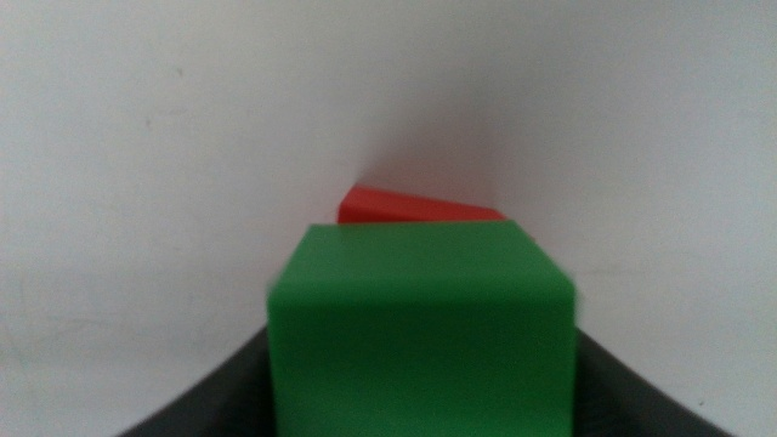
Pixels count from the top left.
1. In the approach direction, what's the distance between the fingertips and the red cube at 413,208 in metres?
0.063
2. Depth estimate for the green cube at 418,328, please. Give it in metres.
0.083
